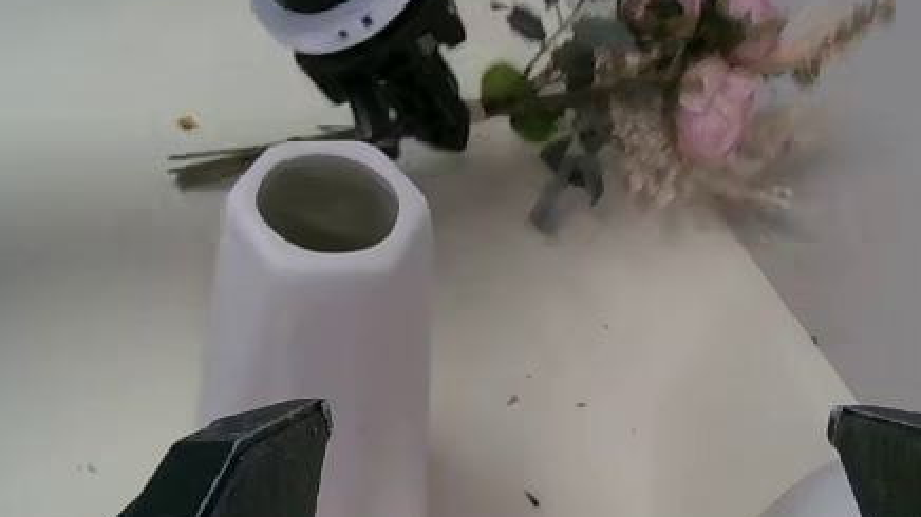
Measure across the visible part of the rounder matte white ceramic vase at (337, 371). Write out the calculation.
Physical size ≈ 5.7 cm
Edge pixels: (206, 369), (428, 374)
Size in the image = √((428 - 206)² + (374 - 369)²) = 222 px
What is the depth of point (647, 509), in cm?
35.0
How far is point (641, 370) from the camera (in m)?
0.396
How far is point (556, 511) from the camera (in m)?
0.336
